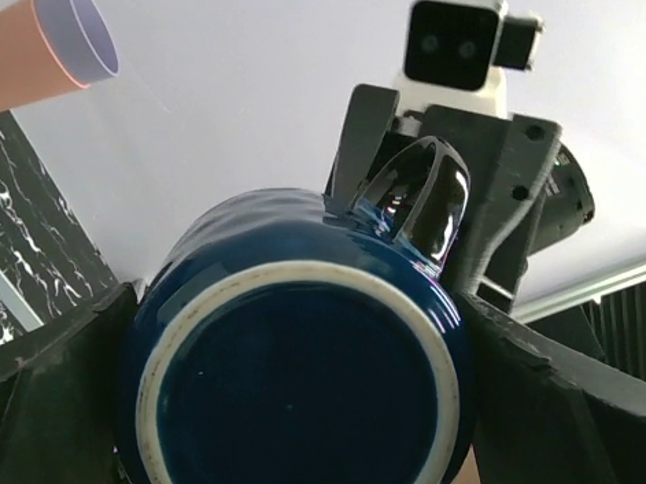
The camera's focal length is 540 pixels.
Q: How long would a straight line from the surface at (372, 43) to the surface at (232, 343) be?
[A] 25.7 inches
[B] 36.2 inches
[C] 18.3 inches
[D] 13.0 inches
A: A
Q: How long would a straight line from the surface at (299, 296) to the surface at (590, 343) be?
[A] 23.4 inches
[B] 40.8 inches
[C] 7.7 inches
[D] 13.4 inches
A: B
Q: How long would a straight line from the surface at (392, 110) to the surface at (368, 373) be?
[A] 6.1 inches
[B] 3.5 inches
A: A
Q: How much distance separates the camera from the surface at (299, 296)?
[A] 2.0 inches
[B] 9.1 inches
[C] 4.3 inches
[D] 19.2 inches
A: C
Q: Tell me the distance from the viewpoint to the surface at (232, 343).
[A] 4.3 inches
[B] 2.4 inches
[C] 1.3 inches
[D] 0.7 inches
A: A
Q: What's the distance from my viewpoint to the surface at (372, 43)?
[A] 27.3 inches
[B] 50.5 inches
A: A
